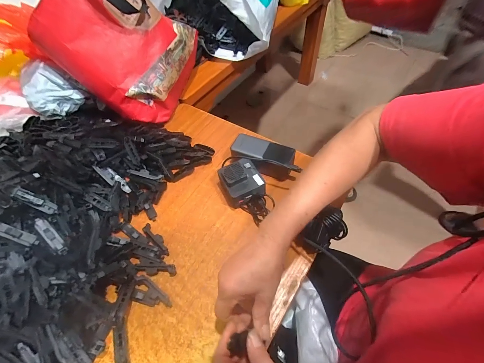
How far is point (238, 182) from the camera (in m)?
0.438
